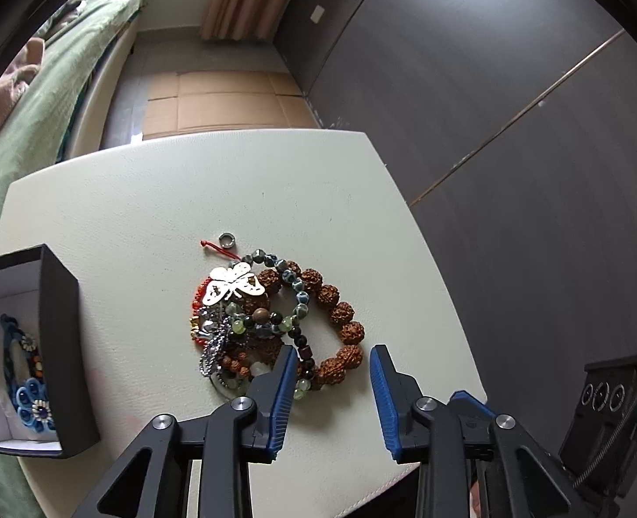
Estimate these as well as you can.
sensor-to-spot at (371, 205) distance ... 27 cm
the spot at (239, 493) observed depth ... 4 cm
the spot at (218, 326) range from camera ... 16 cm
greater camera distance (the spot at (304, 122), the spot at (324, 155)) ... the spot at (304, 122)
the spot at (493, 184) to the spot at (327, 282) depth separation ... 27 cm
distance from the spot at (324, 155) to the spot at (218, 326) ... 21 cm
